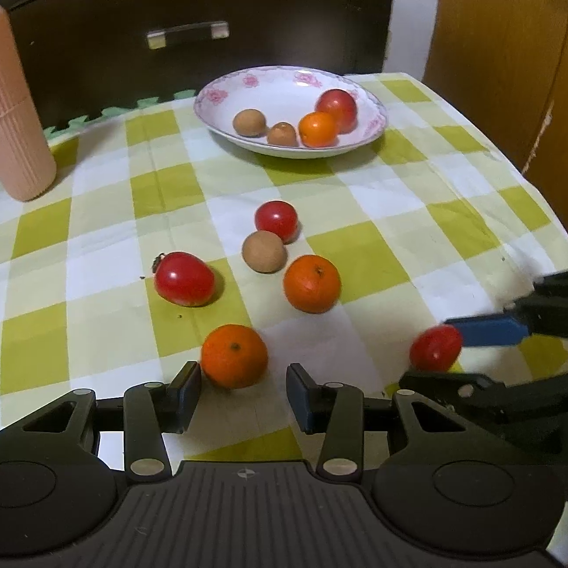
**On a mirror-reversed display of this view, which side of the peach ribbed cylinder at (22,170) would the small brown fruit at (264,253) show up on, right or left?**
left

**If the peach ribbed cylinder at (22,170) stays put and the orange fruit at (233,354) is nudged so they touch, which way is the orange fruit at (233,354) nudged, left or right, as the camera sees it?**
left

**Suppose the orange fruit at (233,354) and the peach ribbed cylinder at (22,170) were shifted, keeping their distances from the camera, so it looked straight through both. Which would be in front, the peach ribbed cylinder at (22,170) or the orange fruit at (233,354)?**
the orange fruit

